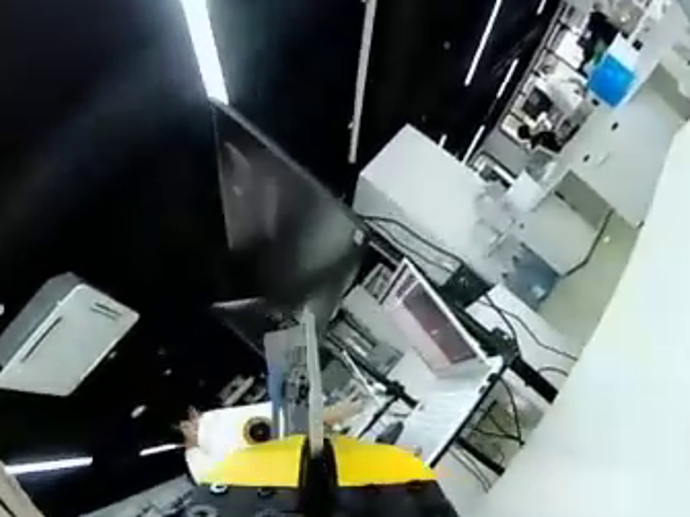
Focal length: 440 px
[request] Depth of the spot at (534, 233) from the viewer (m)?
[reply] 3.608 m
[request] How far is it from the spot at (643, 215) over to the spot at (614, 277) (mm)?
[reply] 491 mm
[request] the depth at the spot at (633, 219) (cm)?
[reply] 264.1 cm
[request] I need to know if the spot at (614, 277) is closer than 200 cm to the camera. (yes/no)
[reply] No
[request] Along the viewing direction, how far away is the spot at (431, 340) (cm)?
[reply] 87.3 cm
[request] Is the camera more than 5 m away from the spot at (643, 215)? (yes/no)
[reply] No
